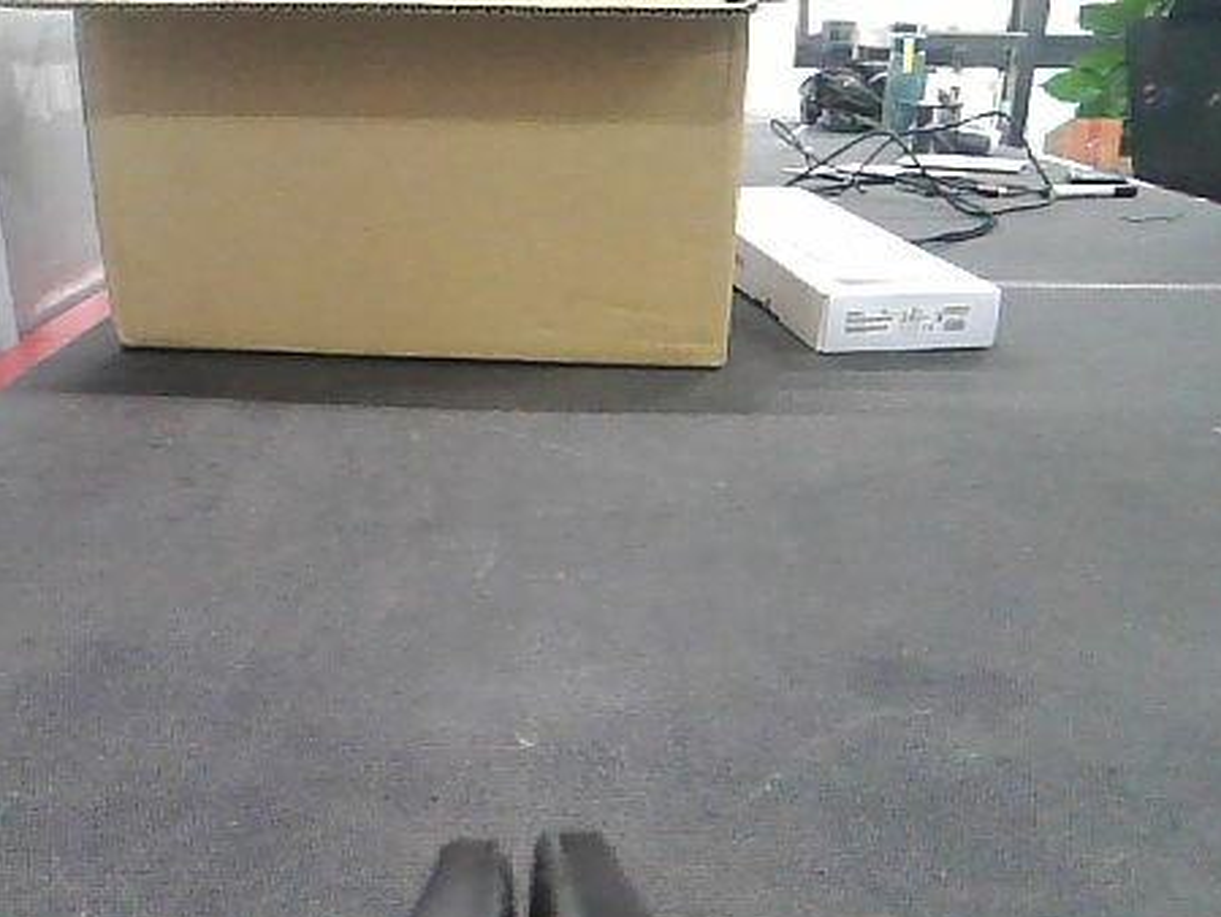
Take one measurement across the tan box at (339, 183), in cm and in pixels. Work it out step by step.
Real size ≈ 44.7 cm
Opposite edges: (96, 183), (736, 183)
Apparent size = 736 − 96 = 640 px
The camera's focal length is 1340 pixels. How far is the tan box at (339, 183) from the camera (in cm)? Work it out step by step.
Distance = focal length × real size ÷ apparent size = 1340 × 44.7 ÷ 640 = 93.6 cm
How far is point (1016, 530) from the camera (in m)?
0.685
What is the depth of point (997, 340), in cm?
107.7
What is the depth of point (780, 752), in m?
0.479
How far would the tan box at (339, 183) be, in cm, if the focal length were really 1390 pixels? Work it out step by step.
Distance = focal length × real size ÷ apparent size = 1390 × 44.7 ÷ 640 = 97.1 cm
